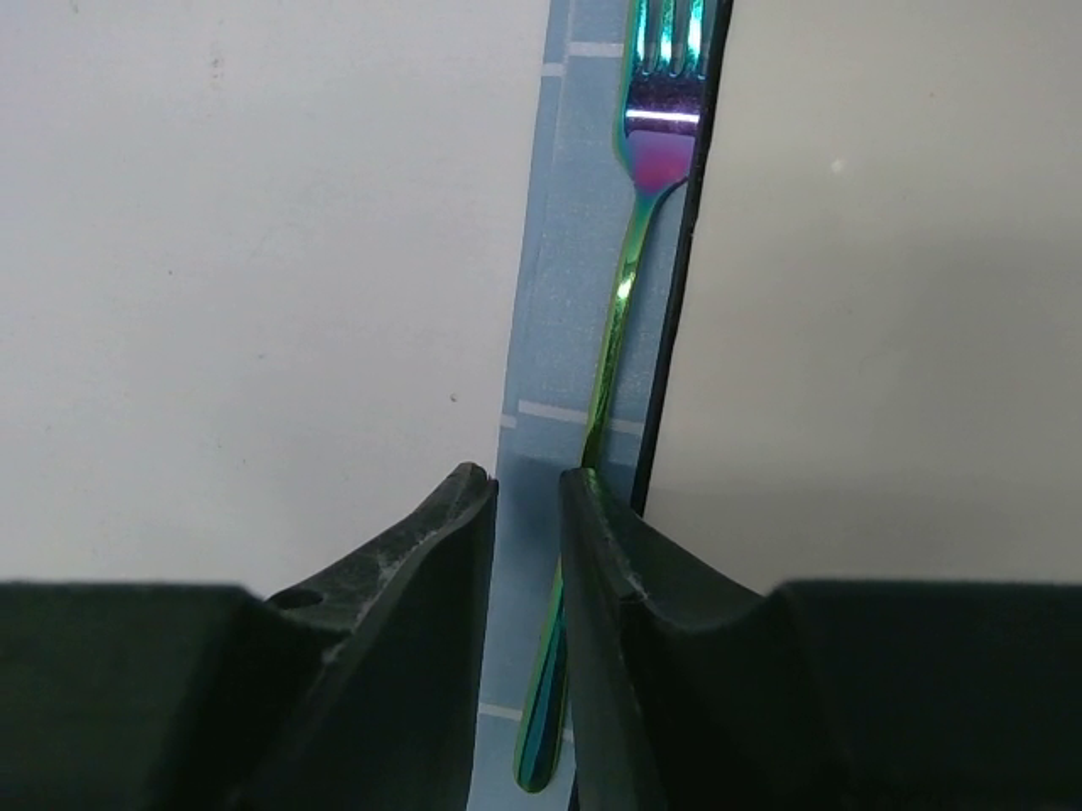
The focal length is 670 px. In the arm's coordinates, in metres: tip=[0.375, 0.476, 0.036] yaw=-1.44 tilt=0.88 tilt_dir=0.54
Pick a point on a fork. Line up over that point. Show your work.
Fork: pixel (663, 85)
Spot straight below the gripper: (547, 474)
Gap right in the picture ≈ 0.028 m
Gap up in the picture ≈ 0.085 m
Picture right, in the arm's axes = (cos(yaw), sin(yaw)) = (cos(-1.44), sin(-1.44)) = (0.130, -0.991)
Picture up, in the arm's axes = (-sin(yaw), cos(yaw)) = (0.991, 0.130)
Move = gap right * picture right + gap up * picture up = 0.028 * (0.130, -0.991) + 0.085 * (0.991, 0.130) = (0.088, -0.017) m
Target = tip + move = (0.375, 0.476) + (0.088, -0.017) = (0.463, 0.459) m
Distance to move = sqrt(0.088^2 + (-0.017)^2) = 0.090 m
Lined up before the move (within 0.02 m)? 0.090 >= 0.02, so no
